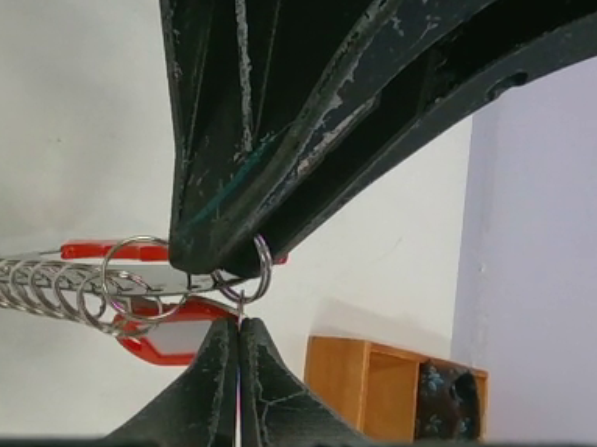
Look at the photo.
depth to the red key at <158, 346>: 7 inches.
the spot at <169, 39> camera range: 5 inches.
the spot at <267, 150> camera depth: 5 inches.
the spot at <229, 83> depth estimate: 5 inches.
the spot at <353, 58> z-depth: 4 inches.
